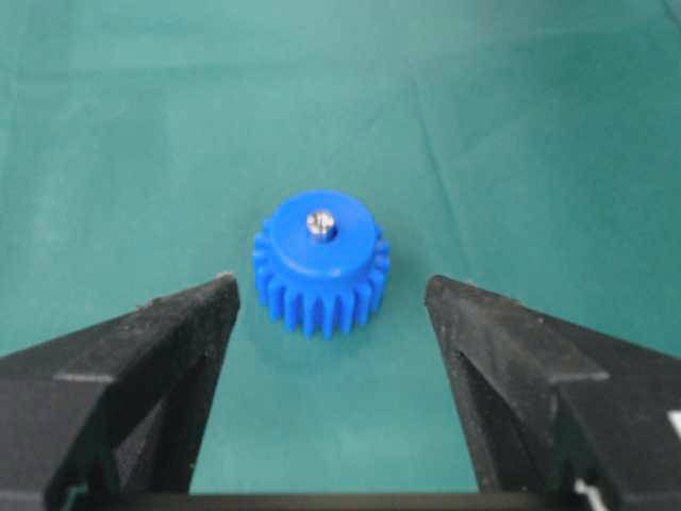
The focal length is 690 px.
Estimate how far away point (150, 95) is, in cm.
41.6
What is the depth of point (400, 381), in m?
0.322
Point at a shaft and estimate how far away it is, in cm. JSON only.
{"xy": [321, 223], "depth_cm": 30.6}
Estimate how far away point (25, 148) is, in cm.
38.8
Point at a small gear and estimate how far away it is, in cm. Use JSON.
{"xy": [320, 265], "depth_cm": 30.1}
